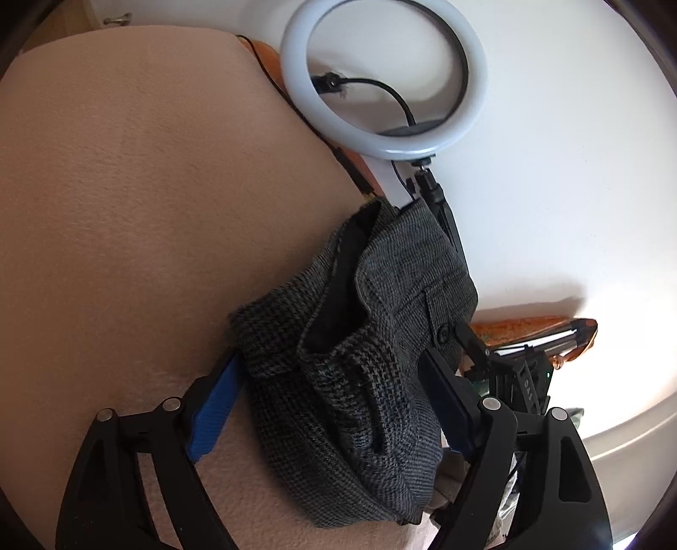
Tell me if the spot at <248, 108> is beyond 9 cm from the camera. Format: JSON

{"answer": true}

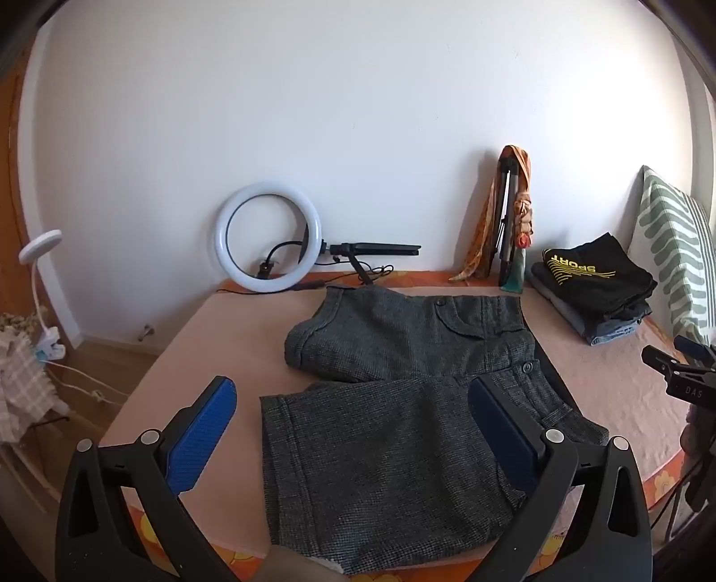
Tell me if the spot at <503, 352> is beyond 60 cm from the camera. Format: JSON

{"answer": false}

